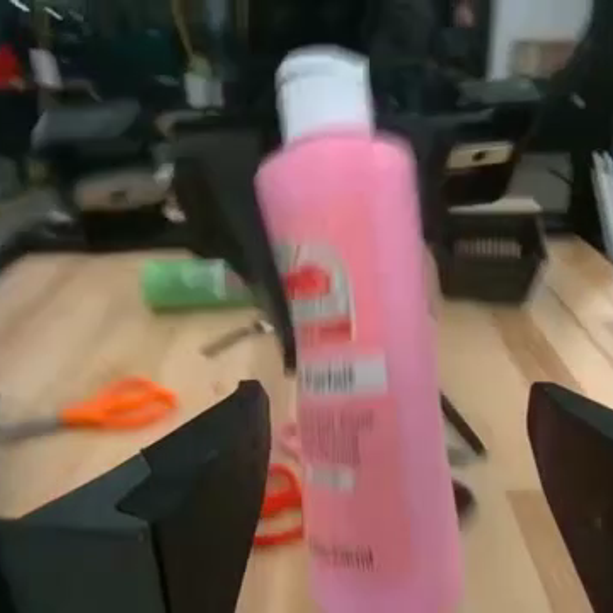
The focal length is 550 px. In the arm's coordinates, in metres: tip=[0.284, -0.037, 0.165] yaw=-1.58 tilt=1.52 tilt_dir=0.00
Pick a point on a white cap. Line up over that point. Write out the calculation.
White cap: at (320, 89)
Going straight down, the gripper lands: below the picture
Offset right in the picture ≈ -0.021 m
Offset up in the picture ≈ 0.074 m
Picture right, in the arm's axes = (cos(yaw), sin(yaw)) = (cos(-1.58), sin(-1.58)) = (-0.009, -1.000)
Picture up, in the arm's axes = (-sin(yaw), cos(yaw)) = (1.000, -0.009)
Move = offset right * picture right + offset up * picture up = -0.021 * (-0.009, -1.000) + 0.074 * (1.000, -0.009) = (0.074, 0.020) m
Goal = tip + move = (0.284, -0.037) + (0.074, 0.020) = (0.358, -0.017) m
Distance to move = sqrt(0.074^2 + 0.020^2) = 0.077 m
Lined up before moving (within 0.02 m)? 0.077 >= 0.02, so no
